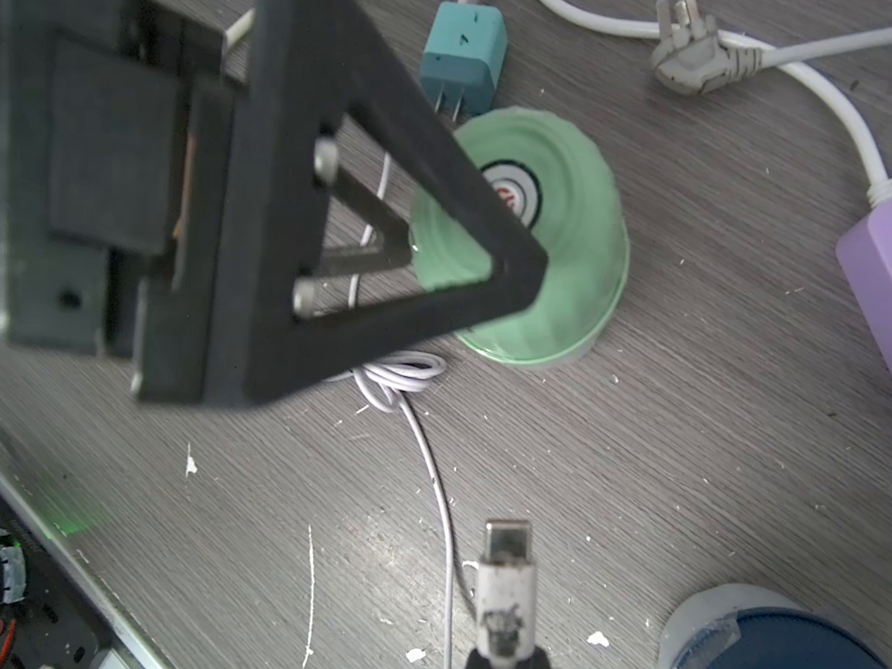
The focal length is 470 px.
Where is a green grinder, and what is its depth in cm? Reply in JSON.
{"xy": [537, 158], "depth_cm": 15.6}
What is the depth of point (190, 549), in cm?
31.1
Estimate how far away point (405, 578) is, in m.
0.278
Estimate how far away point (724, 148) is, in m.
0.260
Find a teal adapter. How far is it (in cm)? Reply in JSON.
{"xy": [466, 41], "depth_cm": 26.7}
